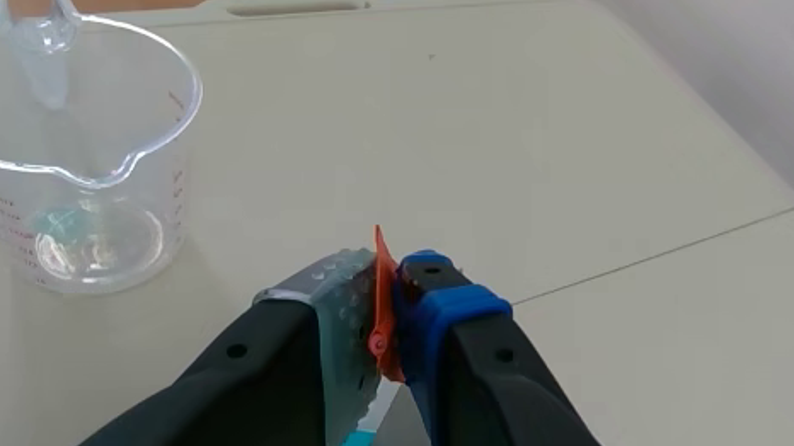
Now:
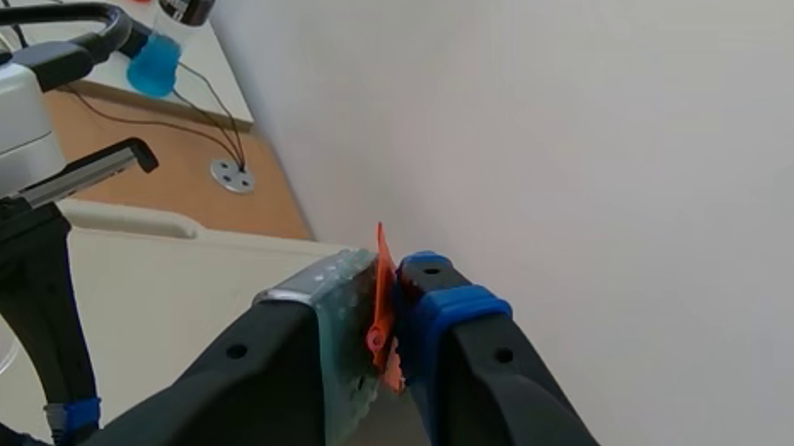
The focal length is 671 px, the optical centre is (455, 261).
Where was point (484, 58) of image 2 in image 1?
out of view
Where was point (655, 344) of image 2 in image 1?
out of view
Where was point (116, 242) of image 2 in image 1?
[285, 25]
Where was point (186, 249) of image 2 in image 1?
[361, 19]
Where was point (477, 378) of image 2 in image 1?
on the gripper
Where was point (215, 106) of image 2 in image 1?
out of view
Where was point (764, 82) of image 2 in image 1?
out of view
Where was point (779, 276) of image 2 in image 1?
out of view
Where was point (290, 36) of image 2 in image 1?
out of view
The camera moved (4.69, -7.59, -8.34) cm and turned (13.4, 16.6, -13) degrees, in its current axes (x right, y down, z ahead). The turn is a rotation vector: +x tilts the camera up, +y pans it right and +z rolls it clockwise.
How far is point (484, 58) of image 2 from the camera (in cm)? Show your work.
Same point in image 1: out of view, so can't triangulate
Estimated depth ≈ 82.4 cm
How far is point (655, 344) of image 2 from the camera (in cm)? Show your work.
Same point in image 1: out of view, so can't triangulate
Estimated depth ≈ 65.2 cm
